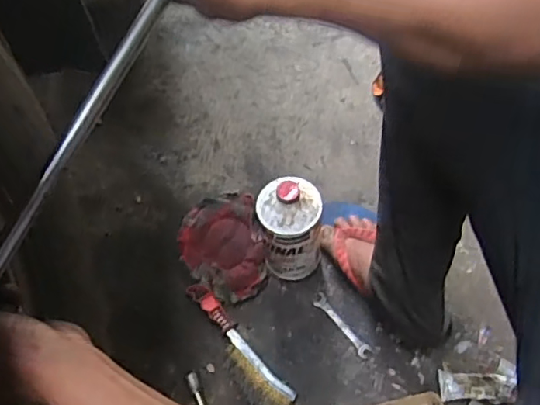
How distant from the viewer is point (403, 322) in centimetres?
76.3

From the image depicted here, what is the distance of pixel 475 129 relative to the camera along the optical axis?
1.695 feet

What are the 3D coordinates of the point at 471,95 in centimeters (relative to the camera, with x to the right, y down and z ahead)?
(18.4, -9.8, 51.2)

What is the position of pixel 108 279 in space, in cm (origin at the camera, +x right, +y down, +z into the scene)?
(-25.0, 12.0, 87.7)

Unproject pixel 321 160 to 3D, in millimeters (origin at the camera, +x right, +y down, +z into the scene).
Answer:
(90, -71, 975)

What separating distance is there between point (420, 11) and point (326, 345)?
537mm

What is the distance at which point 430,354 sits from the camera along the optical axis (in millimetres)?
808

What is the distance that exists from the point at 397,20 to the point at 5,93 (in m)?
0.374

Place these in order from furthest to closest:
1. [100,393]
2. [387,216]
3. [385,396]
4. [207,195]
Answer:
1. [207,195]
2. [385,396]
3. [387,216]
4. [100,393]

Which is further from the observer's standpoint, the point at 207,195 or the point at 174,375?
the point at 207,195

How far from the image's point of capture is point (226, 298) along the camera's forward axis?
855 mm

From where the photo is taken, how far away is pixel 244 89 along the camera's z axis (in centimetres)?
108.6

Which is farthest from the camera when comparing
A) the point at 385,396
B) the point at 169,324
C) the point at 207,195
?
the point at 207,195

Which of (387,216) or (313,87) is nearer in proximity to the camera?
(387,216)

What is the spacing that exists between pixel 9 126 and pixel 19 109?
0.95 inches

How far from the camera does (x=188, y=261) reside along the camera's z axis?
0.896 m

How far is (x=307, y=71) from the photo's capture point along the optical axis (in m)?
1.123

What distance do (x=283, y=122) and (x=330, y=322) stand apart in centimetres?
38.2

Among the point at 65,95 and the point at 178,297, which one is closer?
the point at 178,297

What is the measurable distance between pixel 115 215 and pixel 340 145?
0.404 metres

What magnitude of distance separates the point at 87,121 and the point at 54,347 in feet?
0.602

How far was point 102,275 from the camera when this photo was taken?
87.9 cm

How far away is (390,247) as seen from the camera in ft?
2.351
